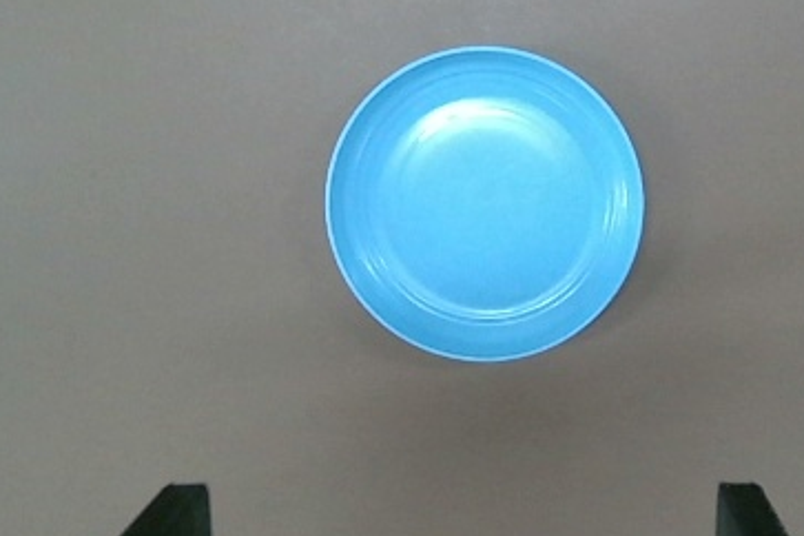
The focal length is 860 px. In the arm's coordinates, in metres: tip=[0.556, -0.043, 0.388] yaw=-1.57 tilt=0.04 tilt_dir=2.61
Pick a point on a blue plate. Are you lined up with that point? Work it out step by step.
Blue plate: pixel (486, 178)
Spot straight below the gripper: (517, 202)
Gap right in the image: about -0.019 m
Gap up in the image: about 0.015 m
Image right, in the arm's axes = (cos(yaw), sin(yaw)) = (cos(-1.57), sin(-1.57)) = (0.001, -1.000)
Image up, in the arm's axes = (-sin(yaw), cos(yaw)) = (1.000, 0.001)
Move = gap right * image right + gap up * image up = -0.019 * (0.001, -1.000) + 0.015 * (1.000, 0.001) = (0.015, 0.019) m
Target = tip + move = (0.556, -0.043) + (0.015, 0.019) = (0.571, -0.024) m
Length of the move = sqrt(0.015^2 + 0.019^2) = 0.024 m
Lined up (within 0.02 m)? 0.024 >= 0.02, so no
